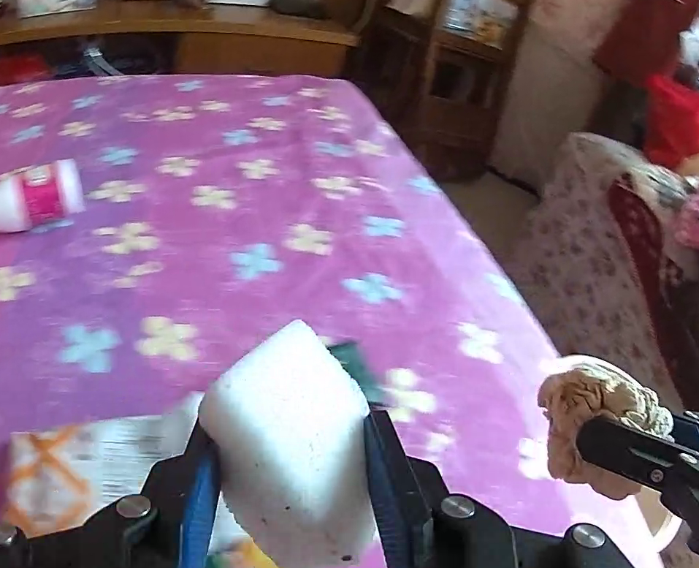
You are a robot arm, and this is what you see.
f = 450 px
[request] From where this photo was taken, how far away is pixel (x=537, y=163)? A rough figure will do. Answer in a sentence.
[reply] The depth is 161 centimetres.
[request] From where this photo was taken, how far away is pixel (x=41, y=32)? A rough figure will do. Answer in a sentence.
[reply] The depth is 90 centimetres.
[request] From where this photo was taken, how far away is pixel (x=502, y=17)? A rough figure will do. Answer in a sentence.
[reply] The depth is 127 centimetres.
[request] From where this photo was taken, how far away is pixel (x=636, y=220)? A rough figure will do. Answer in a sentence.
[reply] The depth is 72 centimetres.
